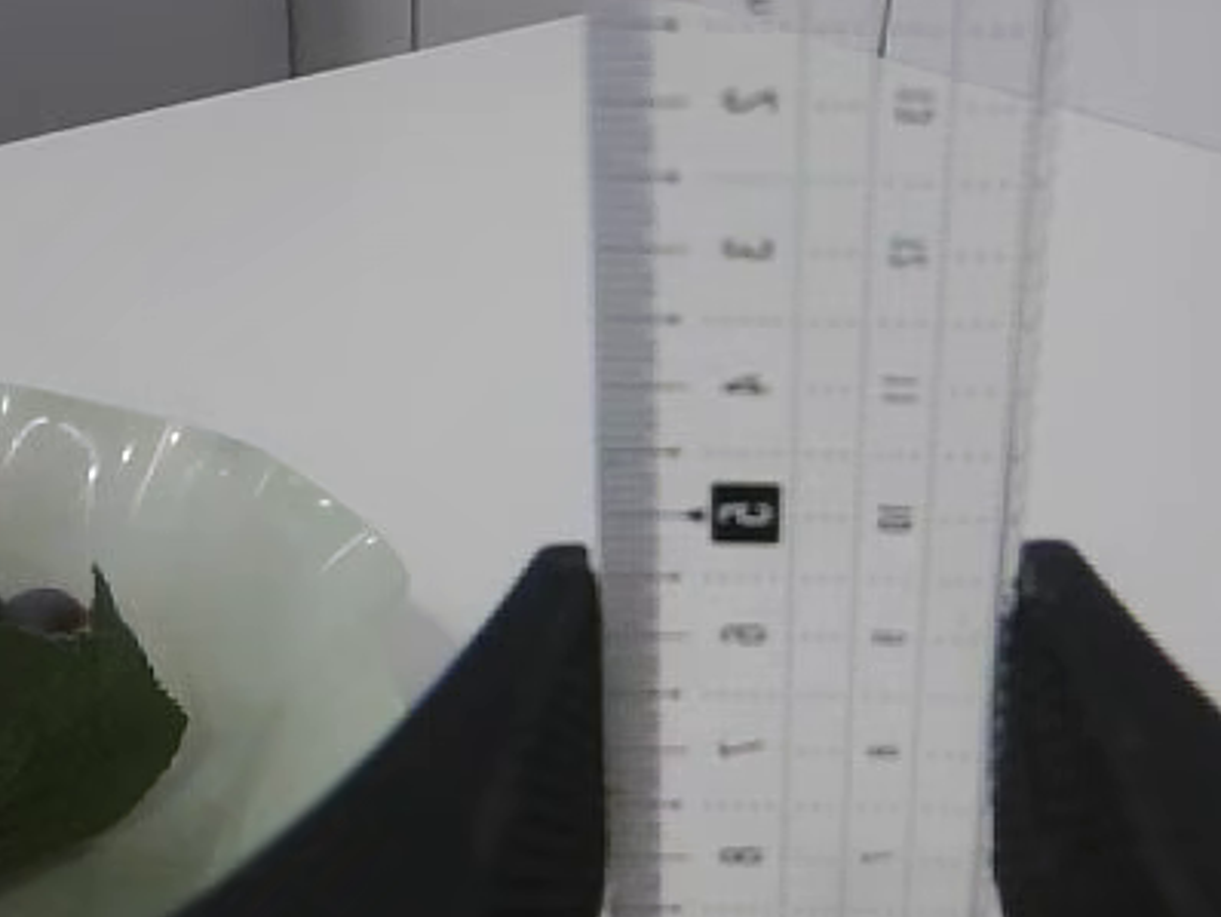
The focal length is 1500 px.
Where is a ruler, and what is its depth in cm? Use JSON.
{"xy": [820, 363], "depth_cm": 10.4}
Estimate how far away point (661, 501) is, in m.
0.107
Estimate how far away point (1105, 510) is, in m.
0.481
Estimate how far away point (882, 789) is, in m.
0.117
